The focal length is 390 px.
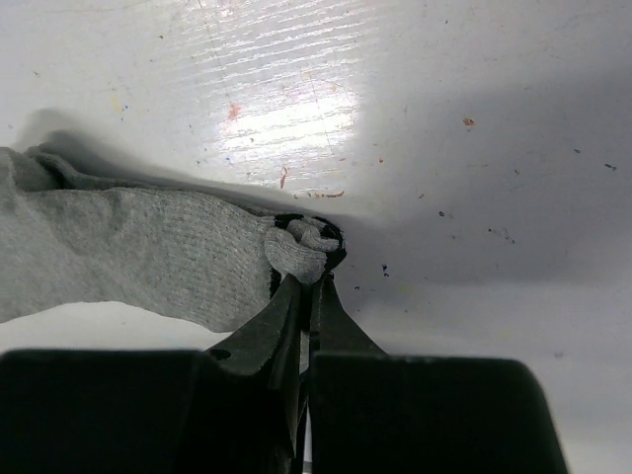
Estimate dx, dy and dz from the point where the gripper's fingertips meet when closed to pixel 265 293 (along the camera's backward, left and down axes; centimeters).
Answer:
(-2.3, 2.1, 0.8)

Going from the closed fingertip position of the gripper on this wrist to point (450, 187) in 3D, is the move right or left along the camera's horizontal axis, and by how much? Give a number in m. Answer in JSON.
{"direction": "right", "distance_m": 0.045}

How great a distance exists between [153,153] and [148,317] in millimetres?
115

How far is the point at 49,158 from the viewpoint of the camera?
15.9 centimetres

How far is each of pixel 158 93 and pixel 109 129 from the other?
0.031 metres

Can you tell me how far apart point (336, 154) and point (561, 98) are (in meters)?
0.064

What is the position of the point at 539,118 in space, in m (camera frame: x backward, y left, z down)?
(-0.103, -0.058, -0.031)

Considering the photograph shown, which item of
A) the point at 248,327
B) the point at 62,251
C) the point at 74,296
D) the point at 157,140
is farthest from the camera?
the point at 74,296

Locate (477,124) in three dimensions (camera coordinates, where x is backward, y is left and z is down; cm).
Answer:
(-10.9, -4.3, -3.1)

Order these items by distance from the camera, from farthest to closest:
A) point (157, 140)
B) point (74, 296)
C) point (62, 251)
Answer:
point (74, 296) → point (62, 251) → point (157, 140)

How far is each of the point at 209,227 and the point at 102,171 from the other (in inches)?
2.04

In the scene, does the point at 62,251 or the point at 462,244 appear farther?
the point at 62,251

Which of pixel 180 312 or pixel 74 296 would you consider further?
pixel 74 296

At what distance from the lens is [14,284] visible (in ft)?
0.728

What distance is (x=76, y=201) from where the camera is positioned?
16.5 centimetres

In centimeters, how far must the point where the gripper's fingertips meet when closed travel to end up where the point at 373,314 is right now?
3.5

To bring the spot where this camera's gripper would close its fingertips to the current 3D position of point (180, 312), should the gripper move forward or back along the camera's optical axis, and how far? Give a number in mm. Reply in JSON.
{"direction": "forward", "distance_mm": 47}

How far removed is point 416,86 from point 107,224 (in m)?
0.142

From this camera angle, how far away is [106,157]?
157 mm

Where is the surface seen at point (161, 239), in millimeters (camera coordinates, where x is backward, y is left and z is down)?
(-172, 72, 2)

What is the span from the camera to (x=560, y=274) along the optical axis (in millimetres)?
129

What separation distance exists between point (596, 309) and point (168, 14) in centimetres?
16.9

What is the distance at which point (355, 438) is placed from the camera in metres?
0.030

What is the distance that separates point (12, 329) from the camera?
0.955 ft

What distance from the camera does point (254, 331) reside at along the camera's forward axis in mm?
90

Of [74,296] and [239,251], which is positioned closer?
[239,251]

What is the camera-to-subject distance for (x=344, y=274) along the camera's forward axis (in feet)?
0.515
